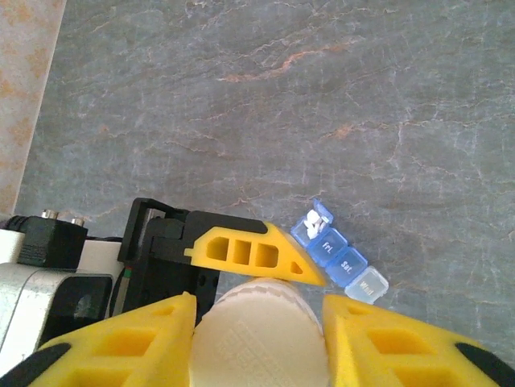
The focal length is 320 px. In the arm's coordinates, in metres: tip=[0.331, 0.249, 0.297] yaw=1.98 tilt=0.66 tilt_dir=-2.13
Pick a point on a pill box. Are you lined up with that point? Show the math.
Pill box: pixel (348, 264)
Where the gripper would land if lowered straight down: (262, 309)
Offset right in the image ≈ -0.012 m (as if seen from straight overhead; perspective puts the point's pixel right of the landing spot)
Offset up in the image ≈ -0.025 m (as if seen from straight overhead; perspective puts the point's pixel above the landing spot)
Image right, in the arm's axes = (cos(yaw), sin(yaw)) = (cos(1.98), sin(1.98)) = (-0.398, 0.917)
Image up, in the arm's axes = (-sin(yaw), cos(yaw)) = (-0.917, -0.398)
Move = offset right * image right + offset up * image up = -0.012 * (-0.398, 0.917) + (-0.025) * (-0.917, -0.398) = (0.028, -0.001) m
New position = tip + move = (0.331, 0.249) + (0.028, -0.001) = (0.359, 0.248) m
Length of the move = sqrt(0.028^2 + (-0.001)^2) = 0.028 m
Lined up (within 0.02 m)? 0.028 >= 0.02, so no
